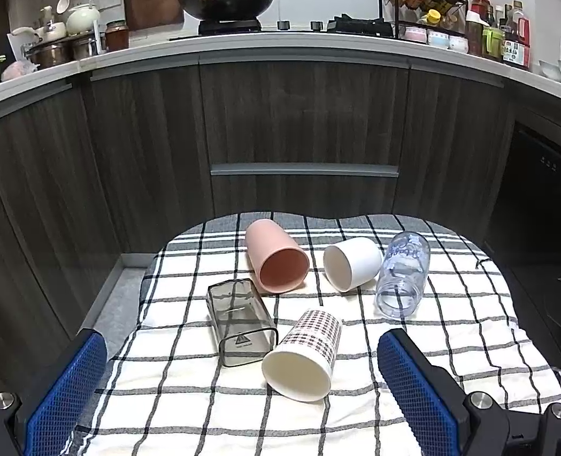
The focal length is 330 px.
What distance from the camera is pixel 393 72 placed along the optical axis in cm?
82.9

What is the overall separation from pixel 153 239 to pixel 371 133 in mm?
828

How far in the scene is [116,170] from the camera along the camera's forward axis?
981 millimetres

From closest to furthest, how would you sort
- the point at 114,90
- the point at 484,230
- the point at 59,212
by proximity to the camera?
the point at 59,212 → the point at 114,90 → the point at 484,230

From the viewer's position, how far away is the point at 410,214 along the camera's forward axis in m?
1.08

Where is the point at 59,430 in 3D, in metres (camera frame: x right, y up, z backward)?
(-0.059, -0.056, -0.062)

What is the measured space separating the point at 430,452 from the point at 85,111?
110.6 centimetres

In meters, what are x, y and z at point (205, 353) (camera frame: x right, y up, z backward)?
(-0.087, -0.151, -0.366)

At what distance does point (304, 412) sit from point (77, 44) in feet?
4.98

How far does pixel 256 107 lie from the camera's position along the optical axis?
2.921 feet

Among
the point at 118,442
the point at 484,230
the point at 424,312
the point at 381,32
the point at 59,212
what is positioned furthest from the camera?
the point at 484,230

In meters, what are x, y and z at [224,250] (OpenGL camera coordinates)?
(-0.093, -0.038, -0.540)

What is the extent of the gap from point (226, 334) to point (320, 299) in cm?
16.7

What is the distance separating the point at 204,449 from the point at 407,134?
3.147 ft

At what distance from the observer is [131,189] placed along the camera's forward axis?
1.02 meters

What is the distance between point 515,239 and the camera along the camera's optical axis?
895mm

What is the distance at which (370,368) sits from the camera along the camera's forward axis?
0.35 m

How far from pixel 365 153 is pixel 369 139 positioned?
0.05 m

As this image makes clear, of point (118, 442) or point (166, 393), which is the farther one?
point (166, 393)

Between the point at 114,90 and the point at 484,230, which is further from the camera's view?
the point at 484,230

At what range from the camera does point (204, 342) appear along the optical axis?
38.0cm

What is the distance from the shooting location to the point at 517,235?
88.2 cm
